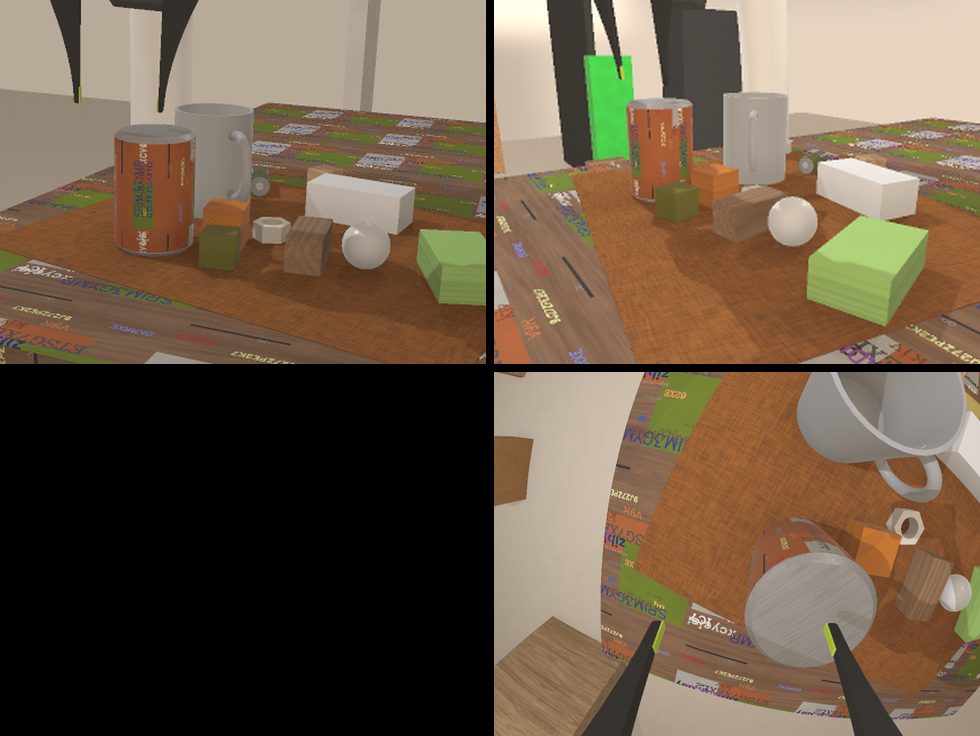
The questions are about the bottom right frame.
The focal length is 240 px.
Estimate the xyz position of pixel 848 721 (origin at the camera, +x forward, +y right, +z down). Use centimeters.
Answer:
(122.8, 73.4, 112.2)

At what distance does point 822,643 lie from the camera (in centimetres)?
12.2

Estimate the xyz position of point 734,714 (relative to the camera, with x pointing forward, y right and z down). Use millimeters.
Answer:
(1270, -22, 995)

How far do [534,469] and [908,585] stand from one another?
4.998 ft

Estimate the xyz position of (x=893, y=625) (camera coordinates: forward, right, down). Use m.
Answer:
(0.234, 0.183, 0.085)

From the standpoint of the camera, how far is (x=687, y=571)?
239 millimetres

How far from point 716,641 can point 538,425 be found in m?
1.41

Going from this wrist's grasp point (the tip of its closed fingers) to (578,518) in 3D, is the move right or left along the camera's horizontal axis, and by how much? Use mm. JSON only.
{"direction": "left", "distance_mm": 754}

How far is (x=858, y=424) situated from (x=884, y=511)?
5.50 inches

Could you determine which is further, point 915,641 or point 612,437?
point 612,437

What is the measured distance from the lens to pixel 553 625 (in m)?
1.13

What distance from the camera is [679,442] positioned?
7.91 inches

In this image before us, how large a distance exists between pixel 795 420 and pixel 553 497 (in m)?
1.25

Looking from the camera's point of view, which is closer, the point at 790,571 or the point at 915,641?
the point at 790,571

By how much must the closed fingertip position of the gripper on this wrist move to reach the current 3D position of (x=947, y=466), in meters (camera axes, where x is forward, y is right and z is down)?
(0.072, 0.214, -0.123)

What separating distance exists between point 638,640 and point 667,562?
0.398 feet

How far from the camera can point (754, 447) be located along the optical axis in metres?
0.20

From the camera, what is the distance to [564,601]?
3.754 feet

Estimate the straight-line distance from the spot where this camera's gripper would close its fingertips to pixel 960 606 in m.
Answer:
0.25

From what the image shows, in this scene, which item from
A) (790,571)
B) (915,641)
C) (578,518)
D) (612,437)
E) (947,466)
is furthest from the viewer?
(578,518)

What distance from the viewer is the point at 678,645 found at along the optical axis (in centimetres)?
27.1

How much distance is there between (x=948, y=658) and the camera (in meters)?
0.24

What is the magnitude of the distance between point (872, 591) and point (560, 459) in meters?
1.30

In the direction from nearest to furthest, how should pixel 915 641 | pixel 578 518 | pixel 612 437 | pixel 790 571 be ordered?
pixel 790 571 < pixel 915 641 < pixel 612 437 < pixel 578 518

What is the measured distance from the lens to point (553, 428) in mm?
847

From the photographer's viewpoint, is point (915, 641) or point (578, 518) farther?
point (578, 518)

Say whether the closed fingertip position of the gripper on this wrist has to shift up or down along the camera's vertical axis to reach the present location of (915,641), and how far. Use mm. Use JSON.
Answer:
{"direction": "down", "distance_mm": 82}
